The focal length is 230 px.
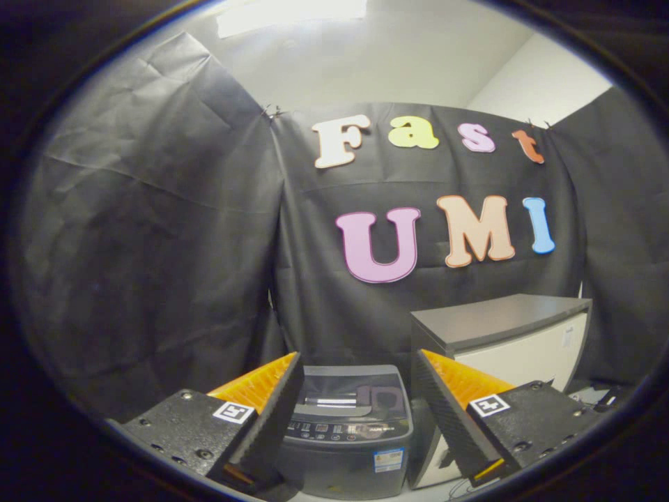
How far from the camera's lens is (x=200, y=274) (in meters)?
0.501

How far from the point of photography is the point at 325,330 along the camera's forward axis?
68.5cm

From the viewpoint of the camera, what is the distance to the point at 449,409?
0.066 meters

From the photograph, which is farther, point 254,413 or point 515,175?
point 515,175

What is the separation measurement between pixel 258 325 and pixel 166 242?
0.403m

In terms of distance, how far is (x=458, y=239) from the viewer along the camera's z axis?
64.0cm

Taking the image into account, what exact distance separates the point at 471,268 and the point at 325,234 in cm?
48.3

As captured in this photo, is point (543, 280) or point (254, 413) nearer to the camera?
point (254, 413)

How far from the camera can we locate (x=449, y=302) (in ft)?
2.034

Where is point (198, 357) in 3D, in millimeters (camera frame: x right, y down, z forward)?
(-336, 280, 416)

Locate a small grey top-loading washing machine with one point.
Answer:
(348,425)

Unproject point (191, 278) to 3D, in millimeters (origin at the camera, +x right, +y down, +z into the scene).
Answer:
(-349, 71, 475)

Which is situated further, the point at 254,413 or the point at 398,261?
the point at 398,261

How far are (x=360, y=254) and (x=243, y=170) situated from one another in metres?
0.508

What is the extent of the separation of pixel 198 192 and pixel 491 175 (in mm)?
970

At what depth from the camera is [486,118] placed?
2.315 ft

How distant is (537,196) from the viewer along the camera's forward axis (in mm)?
622

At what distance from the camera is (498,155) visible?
0.669 m
